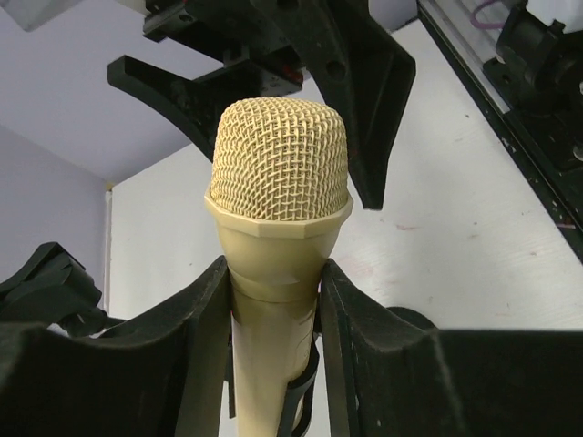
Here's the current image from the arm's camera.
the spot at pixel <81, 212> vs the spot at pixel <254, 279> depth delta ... 0.608 meters
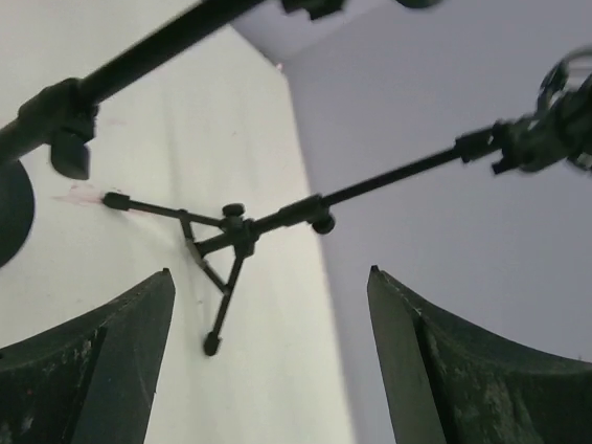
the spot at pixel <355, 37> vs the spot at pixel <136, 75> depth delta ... 0.622 meters
